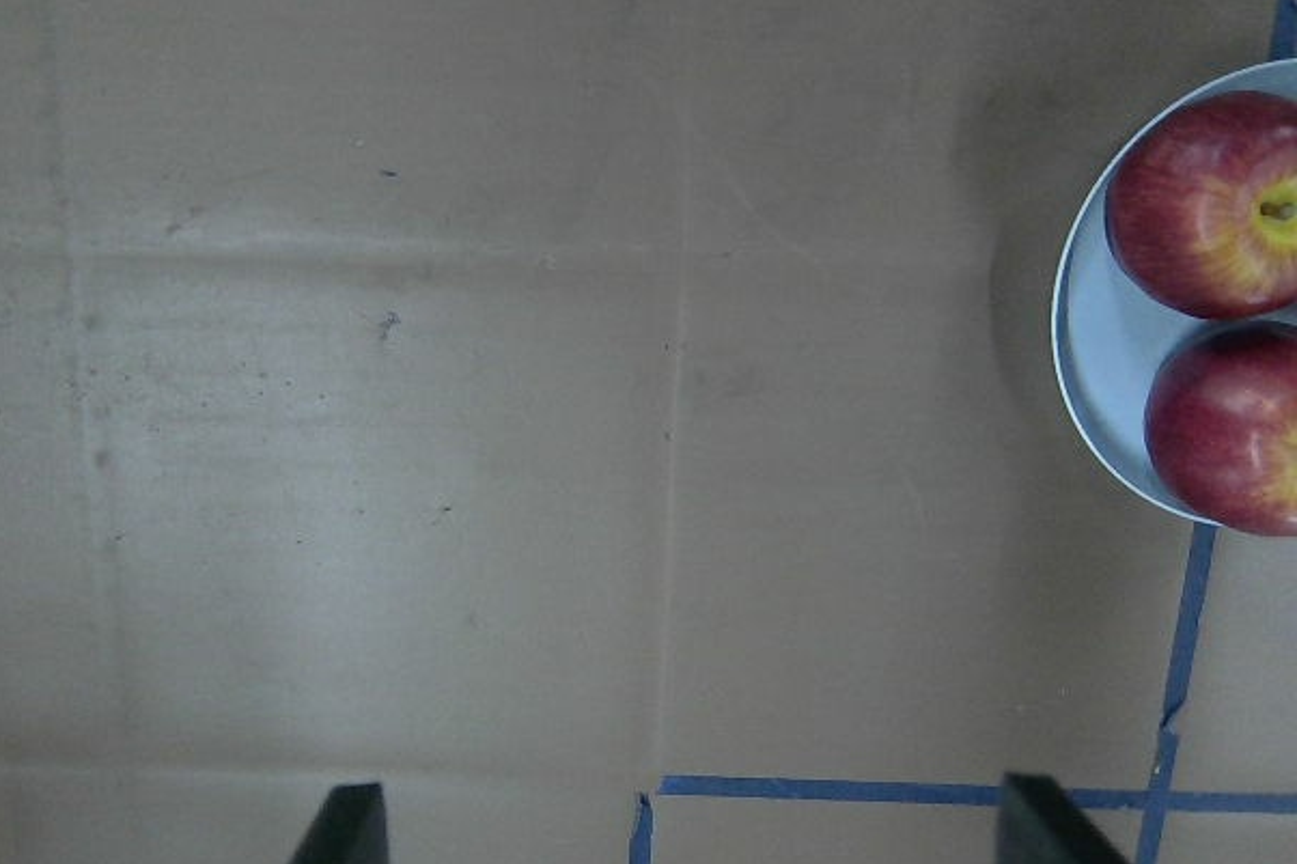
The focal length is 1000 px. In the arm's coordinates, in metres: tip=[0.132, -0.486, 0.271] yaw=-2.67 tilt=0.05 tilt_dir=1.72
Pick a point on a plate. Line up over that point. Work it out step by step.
Plate: at (1112, 335)
Where the gripper would land: (650, 478)
Gap right in the image ≈ 0.189 m
Gap up in the image ≈ 0.058 m
Image right, in the arm's axes = (cos(yaw), sin(yaw)) = (cos(-2.67), sin(-2.67)) = (-0.891, -0.454)
Image up, in the arm's axes = (-sin(yaw), cos(yaw)) = (0.454, -0.891)
Move = gap right × image right + gap up × image up = 0.189 × (-0.891, -0.454) + 0.058 × (0.454, -0.891) = (-0.142, -0.137) m
Goal = tip + move = (0.132, -0.486) + (-0.142, -0.137) = (-0.010, -0.623) m
Distance to move = √((-0.142)² + (-0.137)²) = 0.197 m
Already lined up (within 0.02 m)? 0.197 ≥ 0.02, so no
